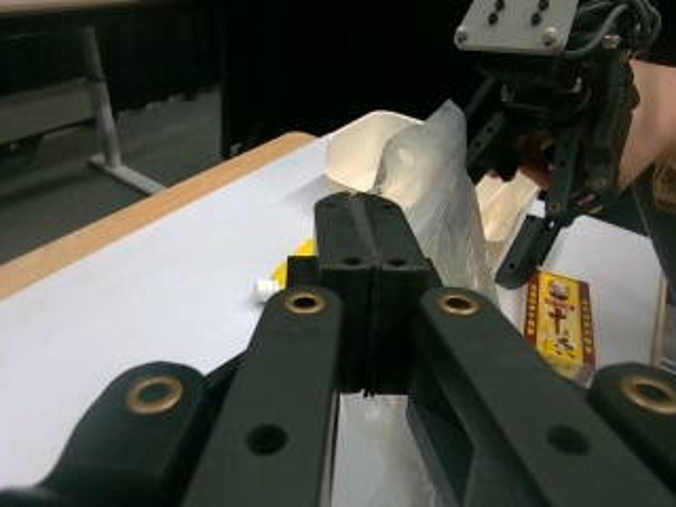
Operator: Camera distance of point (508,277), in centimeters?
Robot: 24.0 centimeters
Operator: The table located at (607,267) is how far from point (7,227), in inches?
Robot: 70.5 inches
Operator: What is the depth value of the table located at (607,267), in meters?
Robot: 0.538 meters
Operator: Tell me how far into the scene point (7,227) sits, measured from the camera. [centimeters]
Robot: 155.2 centimeters
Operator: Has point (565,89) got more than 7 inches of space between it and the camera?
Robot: yes
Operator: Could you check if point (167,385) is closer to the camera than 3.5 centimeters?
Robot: no
